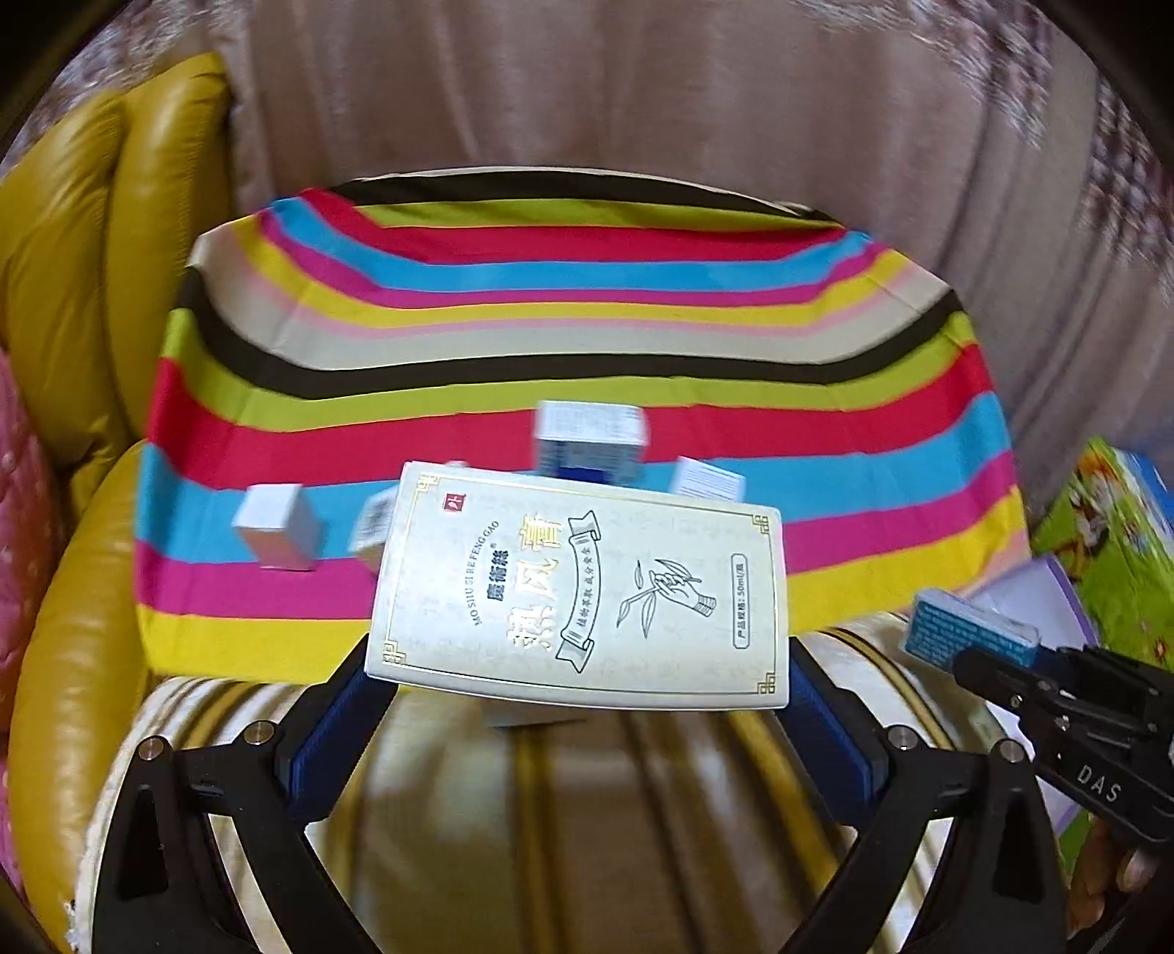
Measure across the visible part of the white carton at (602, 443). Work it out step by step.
Actual size ~ 6.7 cm
Edge pixels: (535, 439), (645, 446)
Size in the image = sqrt((645 - 535)**2 + (446 - 439)**2) = 110 px
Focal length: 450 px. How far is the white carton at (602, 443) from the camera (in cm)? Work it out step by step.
Depth = focal length * actual size / size in the image = 450 * 6.7 / 110 = 27.4 cm
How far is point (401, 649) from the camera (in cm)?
8.1
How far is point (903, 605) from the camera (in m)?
0.255
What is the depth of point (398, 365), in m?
0.381
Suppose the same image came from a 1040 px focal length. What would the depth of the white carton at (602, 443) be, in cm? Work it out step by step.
Depth = focal length * actual size / size in the image = 1040 * 6.7 / 110 = 63.3 cm
